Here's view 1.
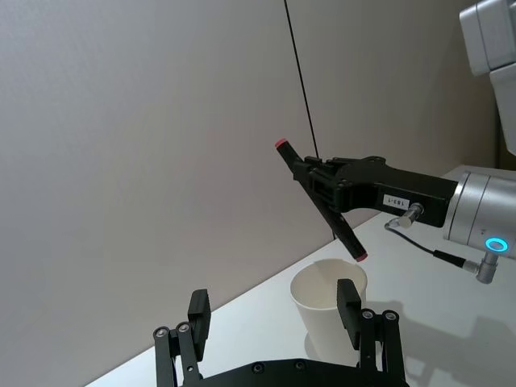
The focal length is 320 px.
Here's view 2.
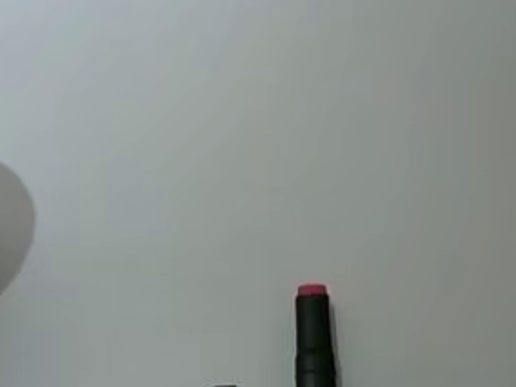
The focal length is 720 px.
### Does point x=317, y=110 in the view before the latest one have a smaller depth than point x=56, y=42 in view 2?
no

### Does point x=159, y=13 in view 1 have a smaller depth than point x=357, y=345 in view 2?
no

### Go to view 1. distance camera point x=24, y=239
379 mm

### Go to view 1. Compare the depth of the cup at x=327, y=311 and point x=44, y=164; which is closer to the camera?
the cup at x=327, y=311

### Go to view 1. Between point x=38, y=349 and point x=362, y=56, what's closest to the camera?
point x=38, y=349

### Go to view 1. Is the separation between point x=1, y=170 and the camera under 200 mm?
no

